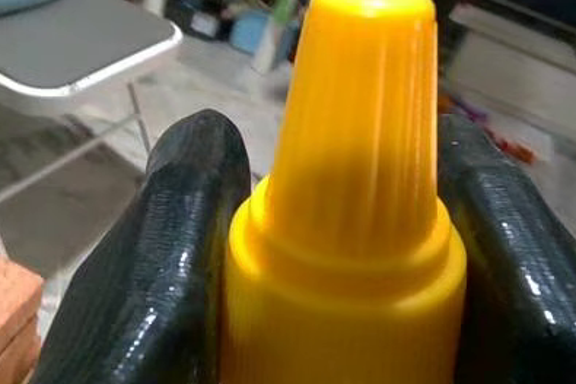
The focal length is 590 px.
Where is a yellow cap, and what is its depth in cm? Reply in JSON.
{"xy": [347, 253], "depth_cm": 6.1}
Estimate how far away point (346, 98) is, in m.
0.061
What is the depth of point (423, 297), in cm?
6.3
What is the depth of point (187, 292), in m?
0.062
